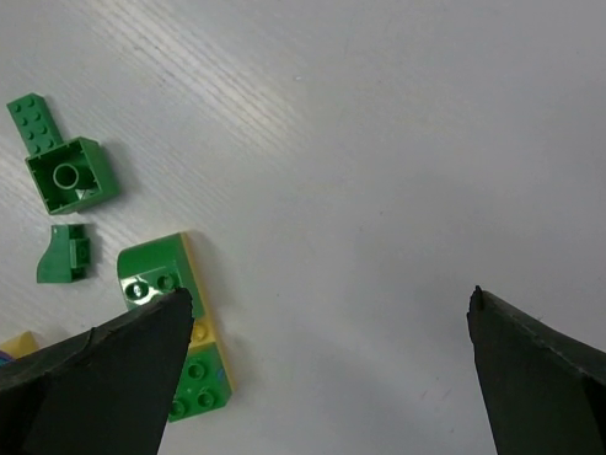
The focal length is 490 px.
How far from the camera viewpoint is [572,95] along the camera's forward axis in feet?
0.87

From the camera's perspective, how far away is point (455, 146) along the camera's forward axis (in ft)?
0.89

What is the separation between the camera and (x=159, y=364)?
128mm

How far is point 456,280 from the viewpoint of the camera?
10.73 inches

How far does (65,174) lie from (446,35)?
22.1 centimetres

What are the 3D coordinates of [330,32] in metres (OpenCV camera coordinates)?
(0.015, -0.109, 0.271)

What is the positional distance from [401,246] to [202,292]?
11.6cm

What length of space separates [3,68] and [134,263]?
0.14 metres

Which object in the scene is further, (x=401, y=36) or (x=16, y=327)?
(x=16, y=327)

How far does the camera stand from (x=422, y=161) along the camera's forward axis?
0.27m

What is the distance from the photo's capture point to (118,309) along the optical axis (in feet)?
0.93

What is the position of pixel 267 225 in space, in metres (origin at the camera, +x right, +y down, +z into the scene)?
(-0.020, -0.001, 0.278)

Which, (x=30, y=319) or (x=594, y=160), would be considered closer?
(x=594, y=160)

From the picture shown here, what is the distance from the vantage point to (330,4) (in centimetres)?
27.1

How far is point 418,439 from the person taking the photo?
278mm

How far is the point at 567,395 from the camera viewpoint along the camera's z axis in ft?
0.25

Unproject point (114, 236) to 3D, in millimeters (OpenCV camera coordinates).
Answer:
(-106, 5, 283)

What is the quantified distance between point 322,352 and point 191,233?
0.335 feet

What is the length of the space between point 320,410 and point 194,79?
203mm

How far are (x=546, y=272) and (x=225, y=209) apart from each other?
0.19 meters
